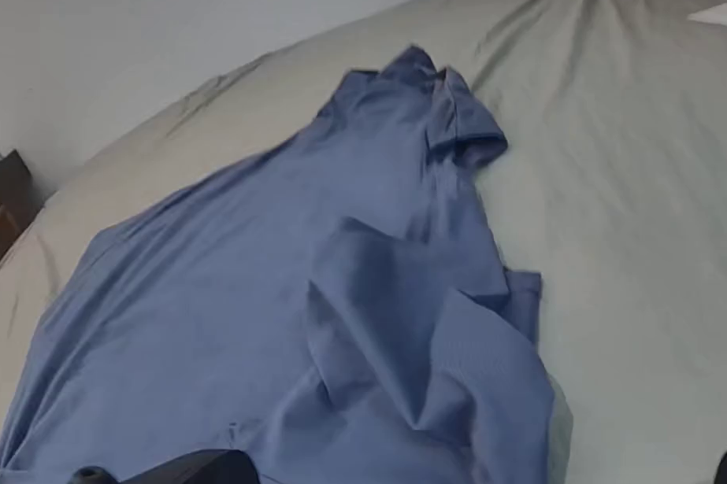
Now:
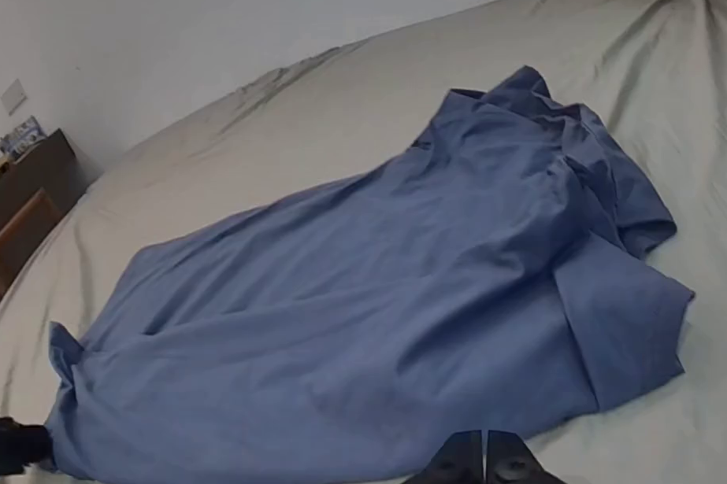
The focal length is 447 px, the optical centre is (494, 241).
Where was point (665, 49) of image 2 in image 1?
[544, 21]
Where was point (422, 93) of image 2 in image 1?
[335, 81]
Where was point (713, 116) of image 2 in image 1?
[564, 66]
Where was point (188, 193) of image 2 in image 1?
[137, 186]
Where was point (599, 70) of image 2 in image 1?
[481, 44]
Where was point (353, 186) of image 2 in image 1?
[270, 154]
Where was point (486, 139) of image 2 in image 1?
[375, 104]
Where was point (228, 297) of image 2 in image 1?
[169, 249]
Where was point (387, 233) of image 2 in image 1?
[292, 182]
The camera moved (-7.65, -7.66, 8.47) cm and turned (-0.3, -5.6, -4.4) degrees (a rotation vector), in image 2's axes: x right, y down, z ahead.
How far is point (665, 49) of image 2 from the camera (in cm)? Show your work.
Same point in image 1: (544, 21)
Lens distortion: too large to triangulate
Depth ≈ 58.9 cm
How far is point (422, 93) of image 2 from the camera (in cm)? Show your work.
Same point in image 1: (335, 81)
Lens distortion: too large to triangulate
Depth ≈ 68.6 cm
